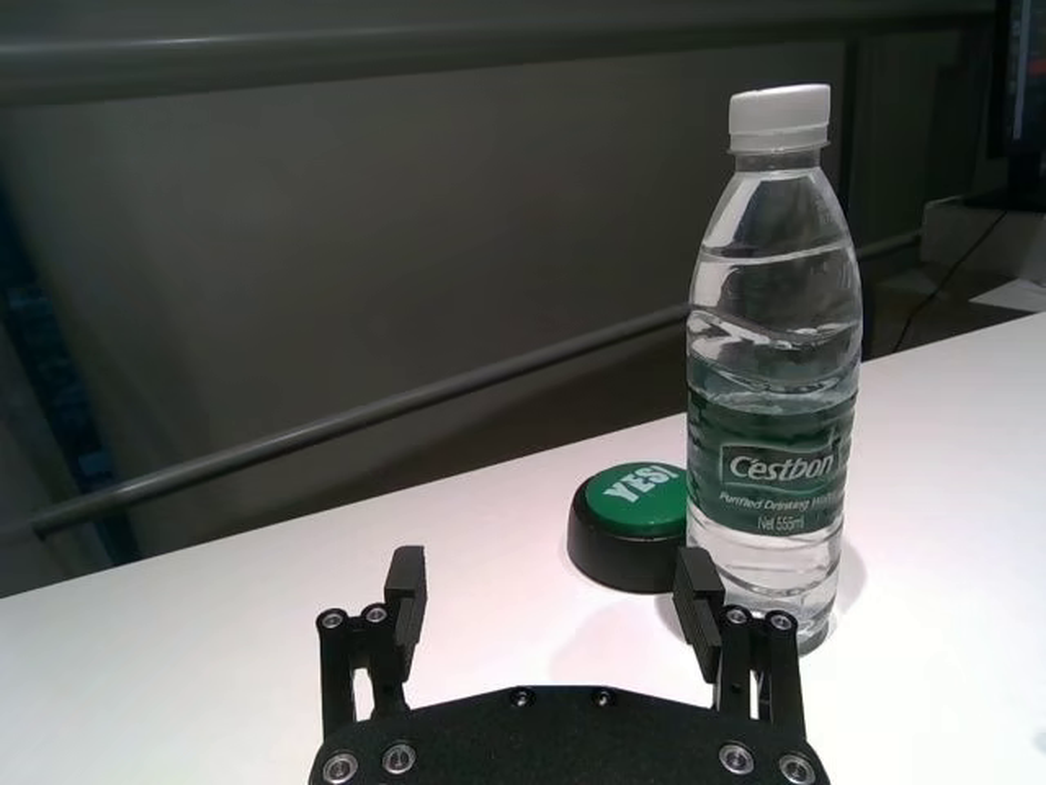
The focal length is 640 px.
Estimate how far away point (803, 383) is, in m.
0.221
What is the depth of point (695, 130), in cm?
98.1
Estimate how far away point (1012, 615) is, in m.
0.280
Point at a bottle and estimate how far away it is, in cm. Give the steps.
Position in the image: (772, 376)
Endpoints: (687, 367), (859, 370)
Span in the image = sqrt((859 - 687)**2 + (370 - 367)**2) = 172 px
Actual span ~ 6.0 cm
Depth = focal length * actual span / span in the image = 640 * 6.0 / 172 = 22.3 cm
